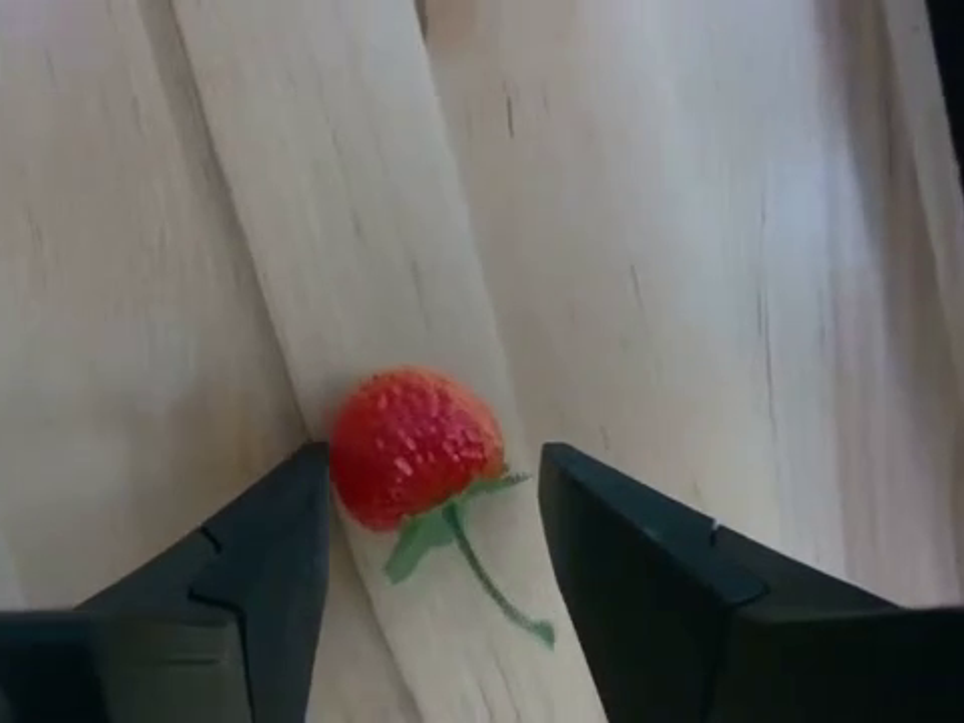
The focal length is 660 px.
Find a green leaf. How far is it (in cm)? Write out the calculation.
Location: (426, 533)
Edges: (384, 567), (444, 520)
Size in pixels = √((444 - 384)² + (567 - 520)²) = 76 px
Real size ≈ 1.3 cm
Depth = focal length · real size / size in pixels = 660 · 1.3 / 76 = 11.3 cm
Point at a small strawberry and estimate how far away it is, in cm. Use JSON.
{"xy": [418, 448], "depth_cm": 10.3}
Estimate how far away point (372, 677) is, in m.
0.114
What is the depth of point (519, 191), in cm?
11.5
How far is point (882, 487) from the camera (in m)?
0.126
